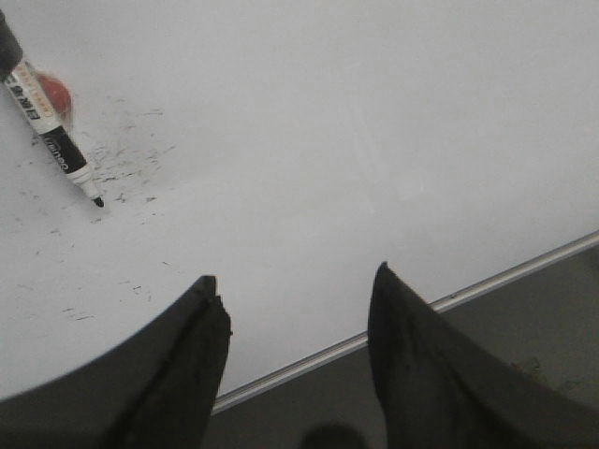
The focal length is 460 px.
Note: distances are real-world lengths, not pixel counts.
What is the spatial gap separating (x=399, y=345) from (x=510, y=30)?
0.330m

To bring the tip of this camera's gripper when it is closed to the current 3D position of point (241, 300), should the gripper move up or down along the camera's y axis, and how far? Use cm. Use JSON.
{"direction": "down", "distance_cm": 4.7}

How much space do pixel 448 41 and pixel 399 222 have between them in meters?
0.148

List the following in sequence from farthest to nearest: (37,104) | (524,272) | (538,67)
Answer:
(524,272)
(538,67)
(37,104)

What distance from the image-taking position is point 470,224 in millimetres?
419

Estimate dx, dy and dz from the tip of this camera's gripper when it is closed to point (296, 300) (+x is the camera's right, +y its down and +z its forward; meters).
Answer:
(-0.003, 0.050, 0.286)

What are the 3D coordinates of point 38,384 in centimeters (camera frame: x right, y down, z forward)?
(-20.9, 14.4, 37.3)

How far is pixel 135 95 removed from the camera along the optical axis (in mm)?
299

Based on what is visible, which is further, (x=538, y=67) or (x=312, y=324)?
(x=312, y=324)

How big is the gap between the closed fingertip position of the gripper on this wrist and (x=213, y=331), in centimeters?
2.5

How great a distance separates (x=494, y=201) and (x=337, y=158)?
16.1 cm

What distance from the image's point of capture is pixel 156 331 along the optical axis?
8.2 centimetres

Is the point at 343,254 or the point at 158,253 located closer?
the point at 158,253

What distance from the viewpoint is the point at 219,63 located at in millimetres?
302

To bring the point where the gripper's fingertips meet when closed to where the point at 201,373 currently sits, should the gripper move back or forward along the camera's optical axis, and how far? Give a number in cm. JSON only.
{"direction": "back", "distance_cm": 2.4}

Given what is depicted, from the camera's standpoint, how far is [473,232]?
42.5cm

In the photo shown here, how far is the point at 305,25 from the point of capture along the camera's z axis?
304 millimetres

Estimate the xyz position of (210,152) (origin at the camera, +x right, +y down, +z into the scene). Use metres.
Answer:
(-0.064, -0.038, 0.329)

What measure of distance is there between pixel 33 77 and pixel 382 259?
0.963 ft

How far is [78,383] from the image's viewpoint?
0.213 ft

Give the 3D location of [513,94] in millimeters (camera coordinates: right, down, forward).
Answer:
(171, -89, 373)

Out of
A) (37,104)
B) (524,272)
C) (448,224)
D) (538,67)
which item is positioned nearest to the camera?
(37,104)

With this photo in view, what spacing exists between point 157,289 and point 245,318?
0.261 feet

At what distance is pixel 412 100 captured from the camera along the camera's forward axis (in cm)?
35.1

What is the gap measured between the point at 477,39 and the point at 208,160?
8.54 inches

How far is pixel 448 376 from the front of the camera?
0.070 meters
